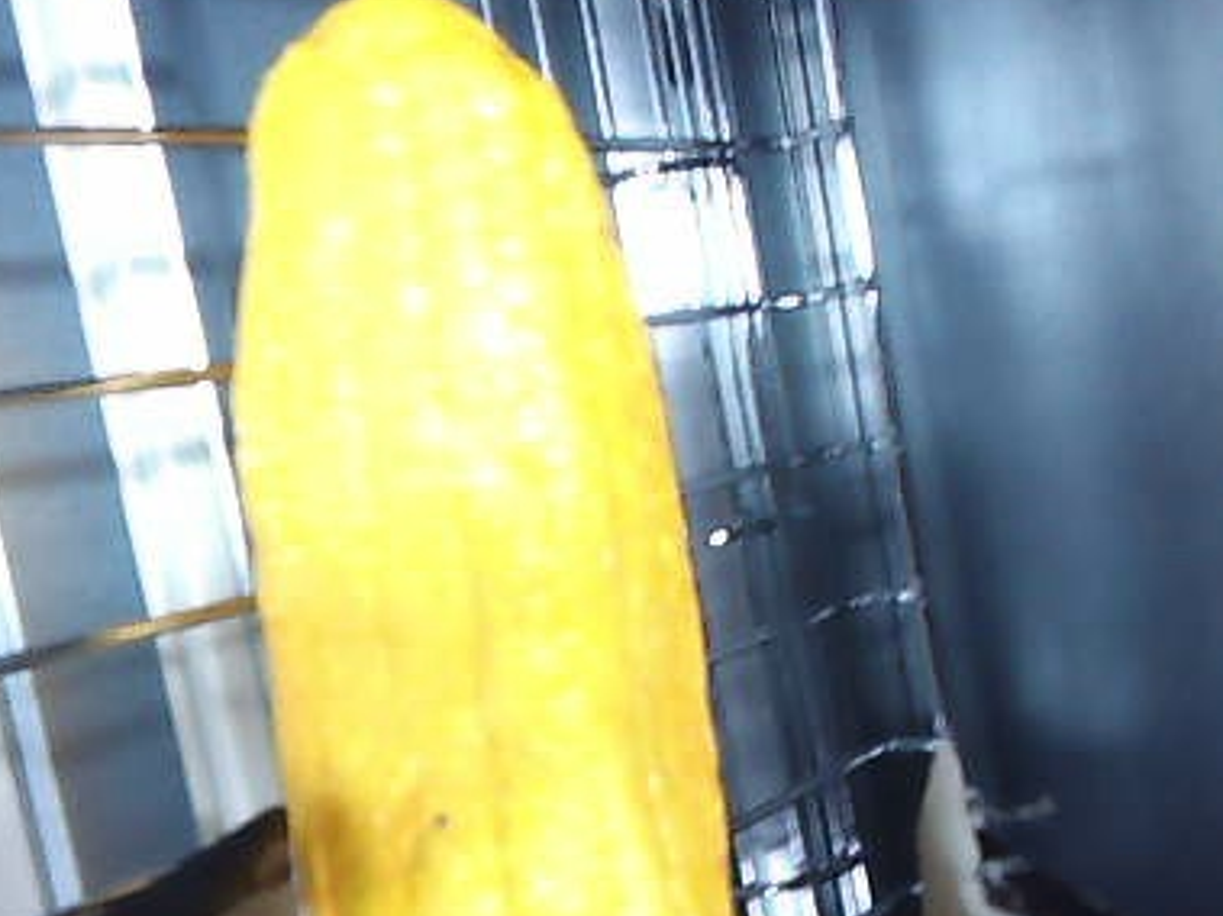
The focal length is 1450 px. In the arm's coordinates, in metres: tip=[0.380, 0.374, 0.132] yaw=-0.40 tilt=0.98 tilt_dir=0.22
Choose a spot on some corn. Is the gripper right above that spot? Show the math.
Corn: pixel (485, 704)
Spot straight below the gripper: (621, 847)
Error right in the image ≈ -0.014 m
Error up in the image ≈ 0.013 m
Image right, in the arm's axes = (cos(yaw), sin(yaw)) = (cos(-0.40), sin(-0.40)) = (0.921, -0.389)
Image up, in the arm's axes = (-sin(yaw), cos(yaw)) = (0.389, 0.921)
Move = error right × image right + error up × image up = -0.014 × (0.921, -0.389) + 0.013 × (0.389, 0.921) = (-0.008, 0.017) m
Goal = tip + move = (0.380, 0.374) + (-0.008, 0.017) = (0.372, 0.391) m
Distance to move = √((-0.008)² + 0.017²) = 0.019 m
Lined up (within 0.02 m)? 0.019 < 0.02, so yes
